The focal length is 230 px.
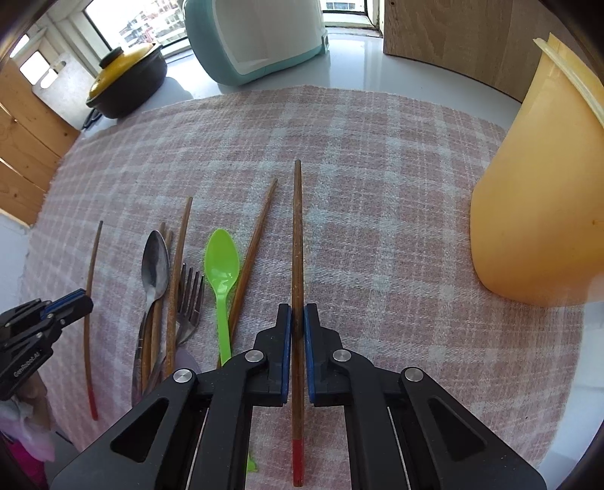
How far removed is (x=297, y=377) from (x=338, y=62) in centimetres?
32.4

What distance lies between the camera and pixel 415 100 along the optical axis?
17.5cm

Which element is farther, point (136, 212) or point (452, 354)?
point (136, 212)

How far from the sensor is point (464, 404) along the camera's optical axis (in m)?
0.10

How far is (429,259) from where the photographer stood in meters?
0.13

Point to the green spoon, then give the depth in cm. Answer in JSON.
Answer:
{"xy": [222, 264], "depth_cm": 14.4}

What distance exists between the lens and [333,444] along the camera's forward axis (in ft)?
0.35

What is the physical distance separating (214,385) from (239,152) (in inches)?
6.92

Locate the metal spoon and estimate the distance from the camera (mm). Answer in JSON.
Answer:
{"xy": [155, 264], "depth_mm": 148}

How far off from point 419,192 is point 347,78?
159 millimetres

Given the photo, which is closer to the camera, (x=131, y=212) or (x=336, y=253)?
(x=336, y=253)

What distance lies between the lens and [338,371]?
73mm

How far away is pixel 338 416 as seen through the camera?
0.11 meters

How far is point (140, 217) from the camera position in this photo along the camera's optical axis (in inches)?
7.20

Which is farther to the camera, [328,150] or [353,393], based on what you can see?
[328,150]

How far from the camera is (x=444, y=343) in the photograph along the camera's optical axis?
0.12m

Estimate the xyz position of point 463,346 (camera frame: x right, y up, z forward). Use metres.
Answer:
(0.107, -0.062, 0.113)

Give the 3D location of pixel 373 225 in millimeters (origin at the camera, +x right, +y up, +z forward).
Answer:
(49, 17, 146)

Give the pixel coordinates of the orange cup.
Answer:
(540, 211)

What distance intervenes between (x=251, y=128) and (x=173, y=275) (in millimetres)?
144
